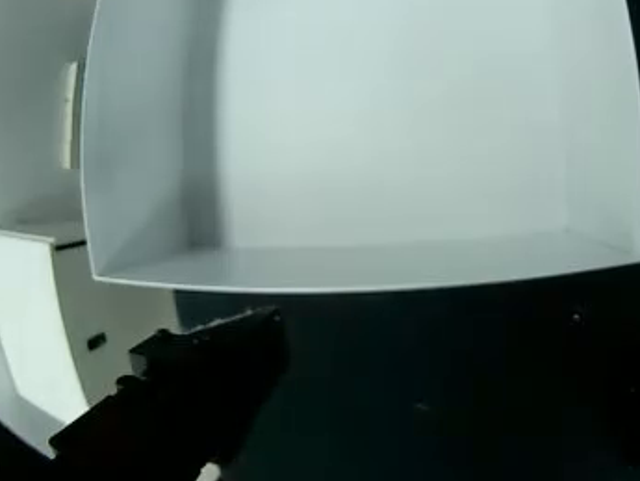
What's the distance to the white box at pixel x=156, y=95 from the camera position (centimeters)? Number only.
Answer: 33.6
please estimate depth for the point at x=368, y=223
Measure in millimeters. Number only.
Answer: 347
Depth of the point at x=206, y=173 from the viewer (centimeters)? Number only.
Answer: 38.2
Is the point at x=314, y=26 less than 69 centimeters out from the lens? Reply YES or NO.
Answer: YES
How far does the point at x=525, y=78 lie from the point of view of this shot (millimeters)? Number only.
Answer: 289
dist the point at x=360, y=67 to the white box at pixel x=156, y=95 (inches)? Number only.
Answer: 7.8
